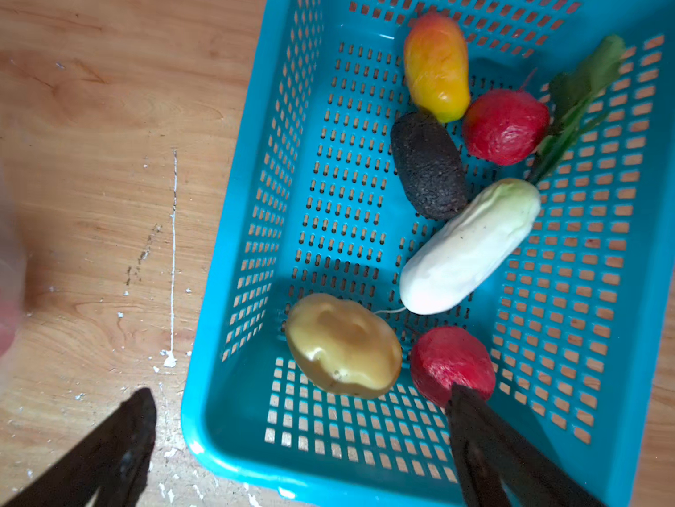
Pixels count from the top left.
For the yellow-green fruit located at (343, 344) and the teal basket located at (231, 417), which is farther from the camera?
The yellow-green fruit.
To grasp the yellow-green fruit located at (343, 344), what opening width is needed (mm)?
90 millimetres.
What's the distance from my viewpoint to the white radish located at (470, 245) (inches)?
9.0 inches.
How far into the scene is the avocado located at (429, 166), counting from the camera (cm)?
23.1 centimetres.
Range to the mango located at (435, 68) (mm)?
234 millimetres.
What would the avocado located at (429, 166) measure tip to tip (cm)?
8.6 centimetres.
